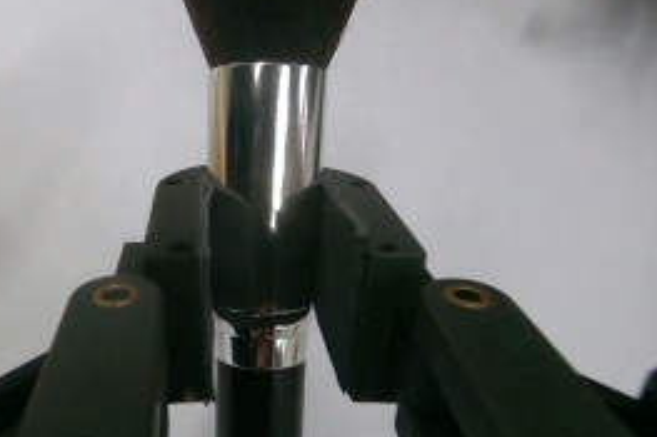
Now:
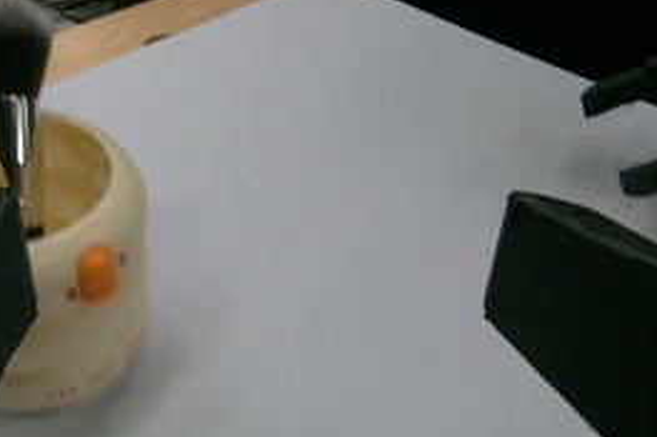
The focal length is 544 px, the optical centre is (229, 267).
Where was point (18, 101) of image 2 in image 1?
moved
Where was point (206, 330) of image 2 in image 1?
[20, 206]
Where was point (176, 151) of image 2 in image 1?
out of view
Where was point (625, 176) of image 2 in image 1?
out of view
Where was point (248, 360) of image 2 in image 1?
[83, 239]
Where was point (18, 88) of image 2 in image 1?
moved
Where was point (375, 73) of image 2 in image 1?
out of view
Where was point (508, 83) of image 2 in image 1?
out of view
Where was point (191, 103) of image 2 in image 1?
out of view
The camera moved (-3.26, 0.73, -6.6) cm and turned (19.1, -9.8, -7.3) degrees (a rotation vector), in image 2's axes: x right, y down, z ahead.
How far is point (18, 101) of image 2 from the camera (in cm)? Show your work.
In image 1: it moved, so can't triangulate
Depth by eye ≈ 20.8 cm
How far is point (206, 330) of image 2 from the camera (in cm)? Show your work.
In image 1: (20, 206)
Lens distortion: small
With the camera's turn undone = (20, 206) rotated by (-19.1, 9.8, 7.3) degrees = (117, 368)
Shift in x = 117 - 206 = -89 px
Pixels from centre = 117 - 229 = -112 px
Depth = (focal length · move right - pixels from centre · move ahead) / shift = (544 · (-3.26) - (-112) · (-6.6)) / (-89) = (-1773.44 - 739.2) / (-89) = -2512.64 / (-89) = 28.2 cm
